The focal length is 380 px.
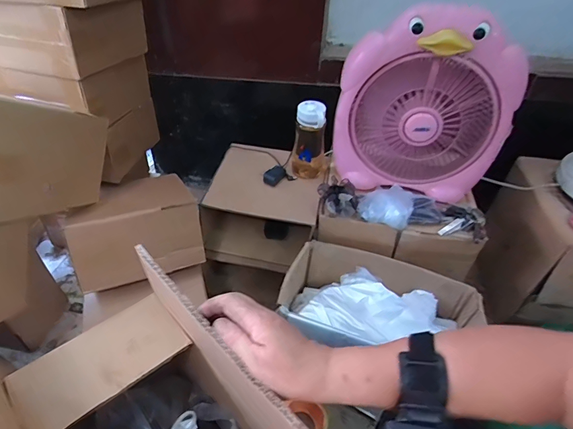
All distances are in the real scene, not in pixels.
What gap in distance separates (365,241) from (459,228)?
178 millimetres

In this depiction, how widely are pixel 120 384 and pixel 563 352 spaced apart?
15.76 inches

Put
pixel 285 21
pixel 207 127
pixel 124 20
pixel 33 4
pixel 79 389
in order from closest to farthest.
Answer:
pixel 79 389 → pixel 33 4 → pixel 124 20 → pixel 207 127 → pixel 285 21

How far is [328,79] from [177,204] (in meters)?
0.494

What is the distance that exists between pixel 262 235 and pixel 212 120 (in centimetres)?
38.0

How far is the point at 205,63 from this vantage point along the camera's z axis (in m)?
1.376

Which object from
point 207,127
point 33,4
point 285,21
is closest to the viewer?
point 33,4

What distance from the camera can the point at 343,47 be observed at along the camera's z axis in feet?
3.176

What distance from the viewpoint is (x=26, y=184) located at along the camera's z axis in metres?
0.601

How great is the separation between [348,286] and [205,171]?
1.988 ft

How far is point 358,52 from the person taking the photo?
0.760 metres

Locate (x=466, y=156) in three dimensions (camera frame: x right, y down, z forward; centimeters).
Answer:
(37.1, -12.1, 81.8)

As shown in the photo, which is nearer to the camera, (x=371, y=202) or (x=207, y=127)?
(x=371, y=202)

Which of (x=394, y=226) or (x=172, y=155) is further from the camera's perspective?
(x=172, y=155)

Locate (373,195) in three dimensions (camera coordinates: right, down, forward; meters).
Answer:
(0.174, -0.038, 0.788)

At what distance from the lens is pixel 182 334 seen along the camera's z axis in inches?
17.30

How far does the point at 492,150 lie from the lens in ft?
2.503

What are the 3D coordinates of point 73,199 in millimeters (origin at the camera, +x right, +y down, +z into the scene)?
(-407, -28, 702)

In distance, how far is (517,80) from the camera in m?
0.698

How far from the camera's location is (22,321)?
782 mm

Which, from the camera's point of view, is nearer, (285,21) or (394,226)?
(394,226)

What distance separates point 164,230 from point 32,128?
290mm

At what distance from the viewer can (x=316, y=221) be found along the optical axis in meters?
0.793
